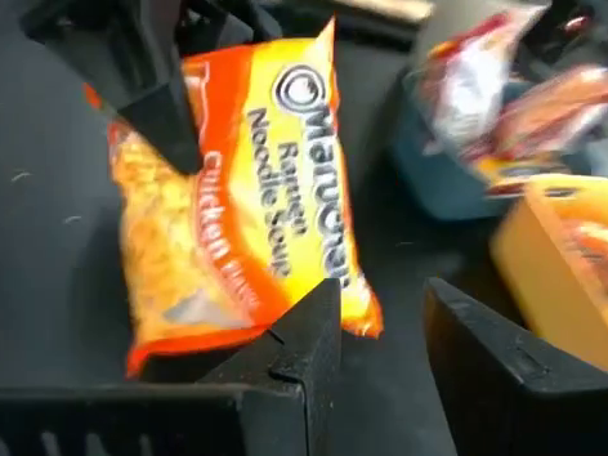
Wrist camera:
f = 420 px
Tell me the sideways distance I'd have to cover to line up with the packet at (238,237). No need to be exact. It's 6 cm to the left.
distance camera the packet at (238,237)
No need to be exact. Estimated at 18 cm.
